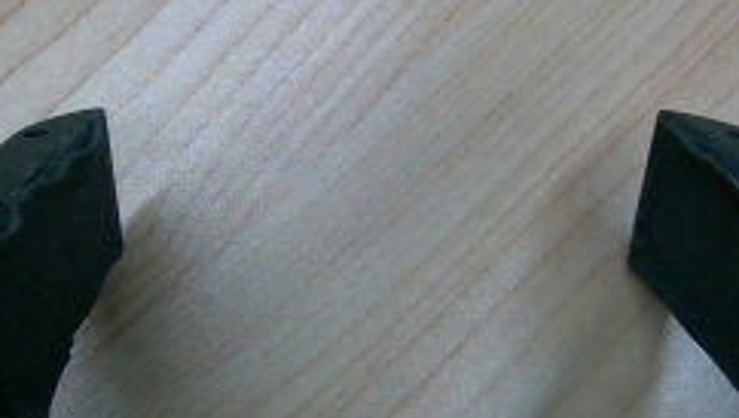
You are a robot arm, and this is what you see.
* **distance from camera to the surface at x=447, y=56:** 11.8 cm
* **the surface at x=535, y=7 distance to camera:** 12.2 cm
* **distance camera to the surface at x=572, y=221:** 10.9 cm
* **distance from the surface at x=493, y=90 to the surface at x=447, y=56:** 1.0 cm
